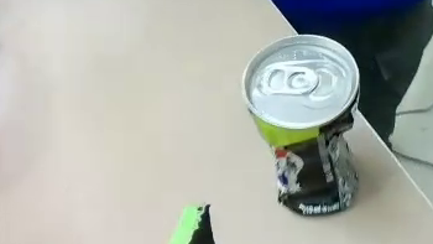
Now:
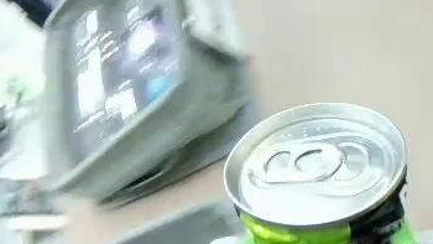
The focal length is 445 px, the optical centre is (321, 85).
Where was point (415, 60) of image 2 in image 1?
[141, 123]
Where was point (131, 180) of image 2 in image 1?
out of view
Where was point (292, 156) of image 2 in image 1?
moved
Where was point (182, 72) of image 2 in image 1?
out of view
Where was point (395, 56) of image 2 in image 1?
[123, 118]
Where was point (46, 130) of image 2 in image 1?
out of view
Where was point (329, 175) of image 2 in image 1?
moved
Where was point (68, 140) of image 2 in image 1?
out of view
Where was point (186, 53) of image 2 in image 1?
out of view
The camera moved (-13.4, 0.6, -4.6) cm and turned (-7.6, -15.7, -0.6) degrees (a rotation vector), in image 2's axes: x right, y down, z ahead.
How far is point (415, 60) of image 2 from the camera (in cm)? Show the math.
In image 1: (141, 123)
Lens distortion: too large to triangulate
Depth ≈ 40.6 cm
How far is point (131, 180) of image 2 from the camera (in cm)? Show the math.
In image 1: out of view, so can't triangulate
Depth ≈ 39.7 cm
